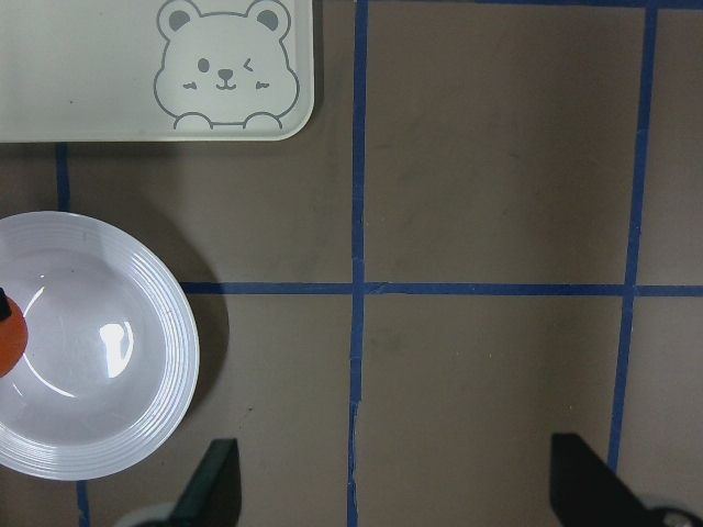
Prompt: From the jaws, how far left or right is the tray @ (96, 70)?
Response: Around 22 centimeters left.

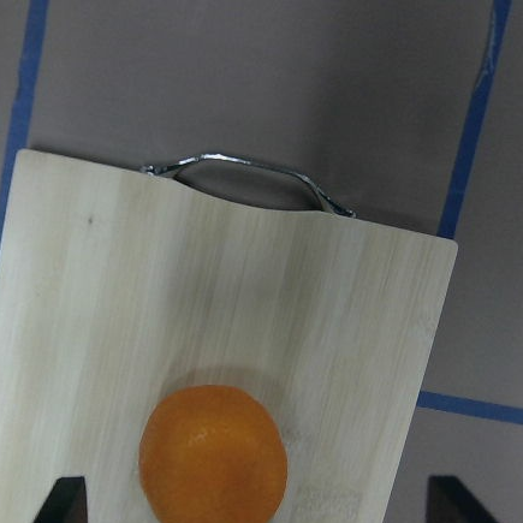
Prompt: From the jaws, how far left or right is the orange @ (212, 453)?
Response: Around 1 centimeter left.

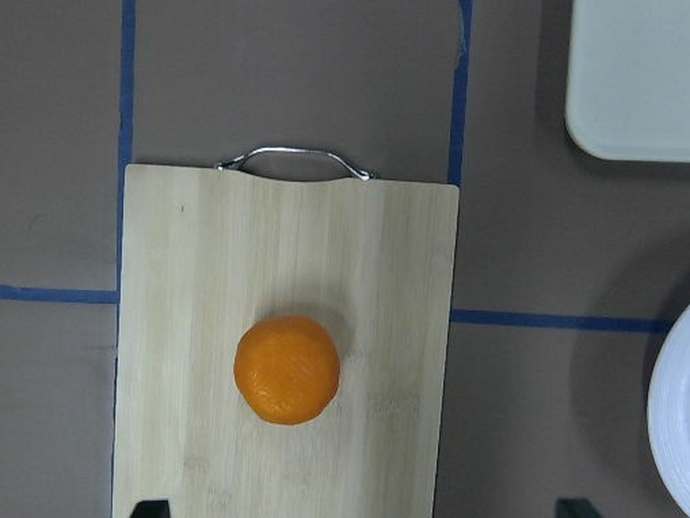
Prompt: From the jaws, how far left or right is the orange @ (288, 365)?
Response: Around 3 centimeters left.

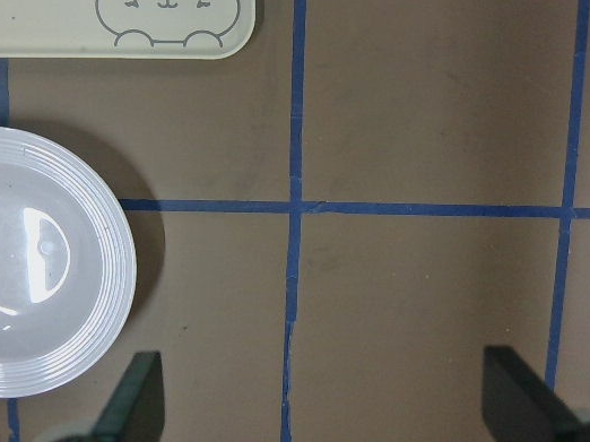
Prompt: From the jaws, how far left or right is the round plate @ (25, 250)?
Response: Around 23 centimeters left.

